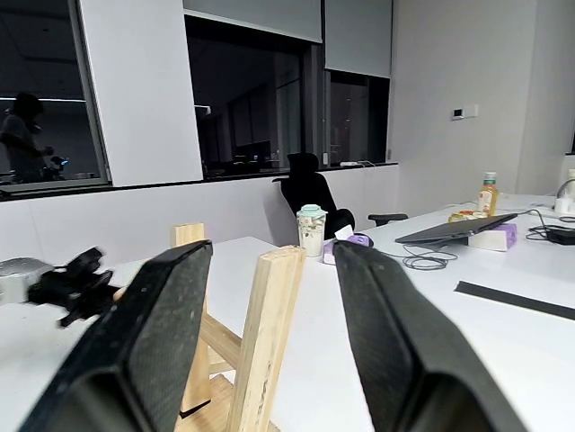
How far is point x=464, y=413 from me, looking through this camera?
~1.9in.
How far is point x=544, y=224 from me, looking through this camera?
~37.7in.
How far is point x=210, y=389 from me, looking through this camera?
~13.1in.
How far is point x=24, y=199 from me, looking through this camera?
~46.2in.
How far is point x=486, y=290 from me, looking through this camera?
~23.0in.
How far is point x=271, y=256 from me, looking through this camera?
~7.7in.
